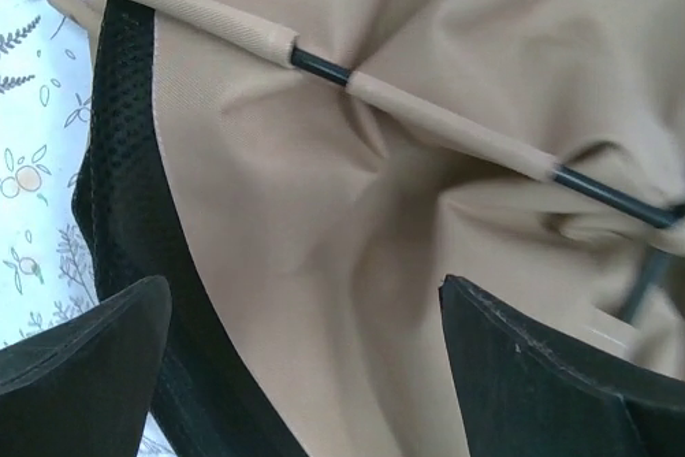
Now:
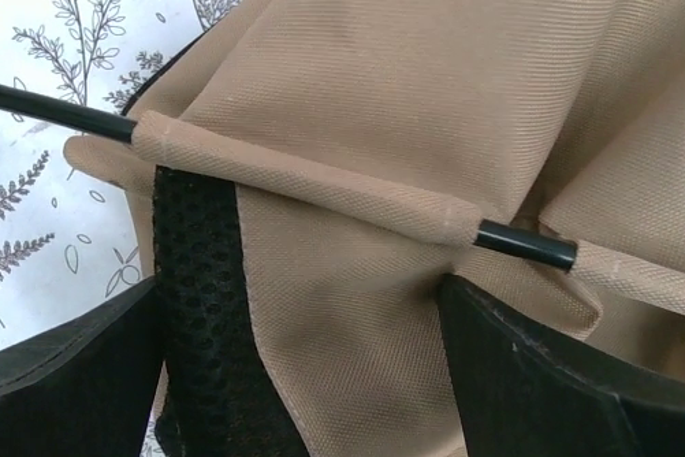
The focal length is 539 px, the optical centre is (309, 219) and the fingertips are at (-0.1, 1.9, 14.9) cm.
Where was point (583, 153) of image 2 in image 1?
[382, 33]
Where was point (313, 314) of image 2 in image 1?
[198, 119]
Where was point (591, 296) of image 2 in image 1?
[373, 132]
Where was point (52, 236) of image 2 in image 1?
[33, 76]
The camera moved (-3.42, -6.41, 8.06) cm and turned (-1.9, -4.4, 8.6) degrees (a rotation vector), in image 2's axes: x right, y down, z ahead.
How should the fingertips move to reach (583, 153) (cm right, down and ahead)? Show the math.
Match in image 1: (382, 33)
Lens distortion: small
With the camera's turn undone = (382, 33) rotated by (1.9, 4.4, -8.6) degrees = (395, -2)
Shift in x = 395 - 583 = -188 px
Pixels from centre = 395 - 309 = 86 px
Depth = (focal length * move right - pixels from centre * move ahead) / shift = (539 * (-3.42) - 86 * 8.06) / (-188) = (-1843.38 - 693.16) / (-188) = -2536.54 / (-188) = 13.5 cm
Right of the camera = (x - centre x) * depth / focal length = (583 - 309) * 13.5 / 539 = 6.9 cm
Down from the camera = (y - centre y) * depth / focal length = (153 - 219) * 13.5 / 539 = -1.7 cm
Offset = (right, down, depth) - fingertips = (6.9, -1.7, 13.5) - (-0.1, 1.9, 14.9) = (7.0, -3.6, -1.4) cm
Would the fingertips close on that exact spot? no
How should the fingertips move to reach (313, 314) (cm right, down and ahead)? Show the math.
Match in image 1: (198, 119)
Lens distortion: small
With the camera's turn undone = (198, 119) rotated by (1.9, 4.4, -8.6) degrees = (225, 117)
Shift in y = 117 - 314 = -197 px
Pixels from centre = 117 - 219 = -102 px
Depth = (focal length * move down - pixels from centre * move ahead) / shift = (539 * (-6.41) - (-102) * 8.06) / (-197) = (-3454.99 - (-822.12)) / (-197) = -2632.87 / (-197) = 13.4 cm
Right of the camera = (x - centre x) * depth / focal length = (313 - 309) * 13.4 / 539 = 0.1 cm
Down from the camera = (y - centre y) * depth / focal length = (314 - 219) * 13.4 / 539 = 2.4 cm
Offset = (right, down, depth) - fingertips = (0.1, 2.4, 13.4) - (-0.1, 1.9, 14.9) = (0.2, 0.5, -1.5) cm
Would the fingertips close on that exact spot? yes
